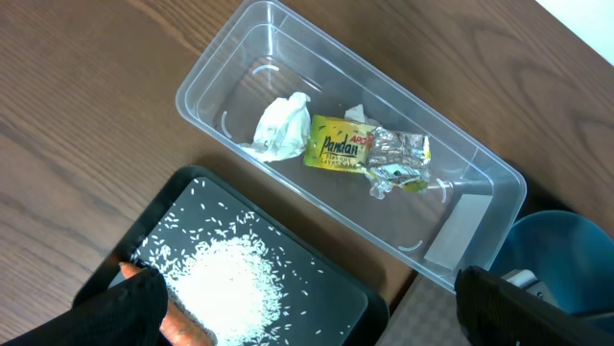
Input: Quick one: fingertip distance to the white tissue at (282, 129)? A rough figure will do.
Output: 25 cm
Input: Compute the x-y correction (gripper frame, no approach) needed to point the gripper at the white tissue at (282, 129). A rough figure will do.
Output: left by 3 cm; down by 3 cm
